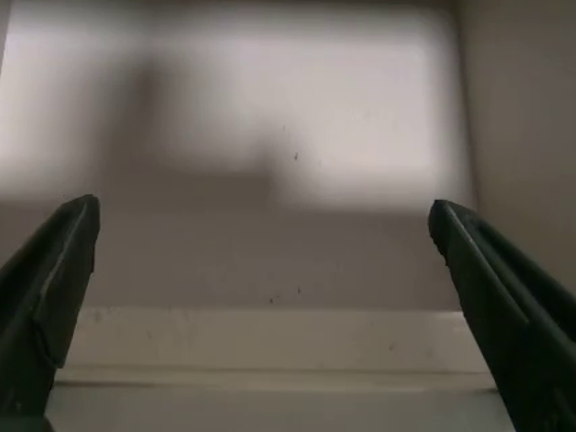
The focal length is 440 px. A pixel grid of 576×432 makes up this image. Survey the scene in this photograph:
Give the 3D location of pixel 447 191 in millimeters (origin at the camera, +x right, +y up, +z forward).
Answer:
(113, 18, 335)

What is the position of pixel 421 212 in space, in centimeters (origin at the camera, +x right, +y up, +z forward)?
(9.4, 0.2, 33.2)

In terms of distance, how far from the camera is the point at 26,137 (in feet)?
0.974

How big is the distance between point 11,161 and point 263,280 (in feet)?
0.665

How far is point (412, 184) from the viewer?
1.066 feet

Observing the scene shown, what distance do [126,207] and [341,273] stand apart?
0.162 meters

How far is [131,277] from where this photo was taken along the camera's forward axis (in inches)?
11.48

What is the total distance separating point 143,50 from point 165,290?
0.593ft

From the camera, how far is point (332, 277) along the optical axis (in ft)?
1.059

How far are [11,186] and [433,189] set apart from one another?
1.008 ft

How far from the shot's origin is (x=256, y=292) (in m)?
0.312

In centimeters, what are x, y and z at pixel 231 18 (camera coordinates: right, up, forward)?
(-4.4, 15.2, 33.8)

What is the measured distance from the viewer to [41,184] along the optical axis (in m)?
0.305

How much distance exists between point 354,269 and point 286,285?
0.162 feet

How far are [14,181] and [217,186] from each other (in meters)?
0.150

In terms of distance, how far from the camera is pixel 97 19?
32.6cm

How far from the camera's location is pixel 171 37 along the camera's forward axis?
1.082 ft

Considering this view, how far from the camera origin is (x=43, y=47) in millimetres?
314
